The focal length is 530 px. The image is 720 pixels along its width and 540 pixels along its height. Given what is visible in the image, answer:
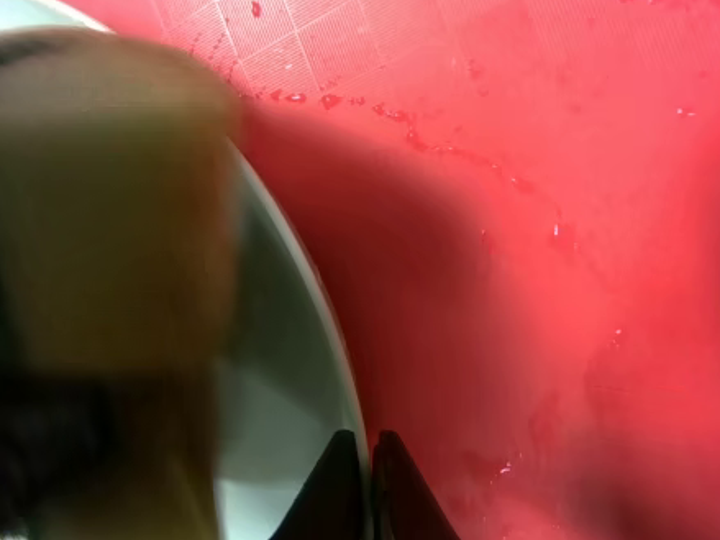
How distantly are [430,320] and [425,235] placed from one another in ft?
0.052

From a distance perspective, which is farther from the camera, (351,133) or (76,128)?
(351,133)

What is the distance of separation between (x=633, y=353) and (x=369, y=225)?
50 millimetres

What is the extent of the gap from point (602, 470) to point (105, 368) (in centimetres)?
8.3

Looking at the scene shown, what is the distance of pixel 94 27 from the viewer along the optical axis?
0.348 feet

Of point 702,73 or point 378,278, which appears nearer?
point 702,73

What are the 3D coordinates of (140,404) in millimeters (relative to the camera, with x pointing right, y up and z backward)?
(-33, -20, -81)

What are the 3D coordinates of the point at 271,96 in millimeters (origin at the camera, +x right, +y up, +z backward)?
(-16, 32, -99)

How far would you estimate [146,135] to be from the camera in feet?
0.262

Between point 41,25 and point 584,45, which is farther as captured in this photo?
point 41,25

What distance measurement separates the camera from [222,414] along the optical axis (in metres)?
0.111

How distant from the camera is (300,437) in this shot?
107mm

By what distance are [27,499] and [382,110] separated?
0.271ft

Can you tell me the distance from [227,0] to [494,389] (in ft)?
0.285

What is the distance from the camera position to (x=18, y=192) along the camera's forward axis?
2.63 inches

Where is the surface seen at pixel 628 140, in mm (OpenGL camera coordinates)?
(42, 20, -82)

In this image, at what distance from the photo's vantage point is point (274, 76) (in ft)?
0.320

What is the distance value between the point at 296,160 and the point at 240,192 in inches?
0.48

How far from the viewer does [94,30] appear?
0.346 feet

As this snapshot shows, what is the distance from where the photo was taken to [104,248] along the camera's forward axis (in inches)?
2.76

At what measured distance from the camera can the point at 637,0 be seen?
7.8 cm
